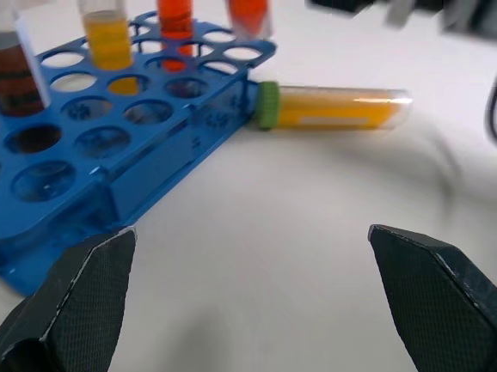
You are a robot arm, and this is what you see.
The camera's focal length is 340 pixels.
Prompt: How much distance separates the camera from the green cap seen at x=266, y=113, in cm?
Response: 24.7

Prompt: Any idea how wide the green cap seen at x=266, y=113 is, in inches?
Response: 0.7

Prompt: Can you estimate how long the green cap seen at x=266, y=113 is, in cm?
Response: 3.3

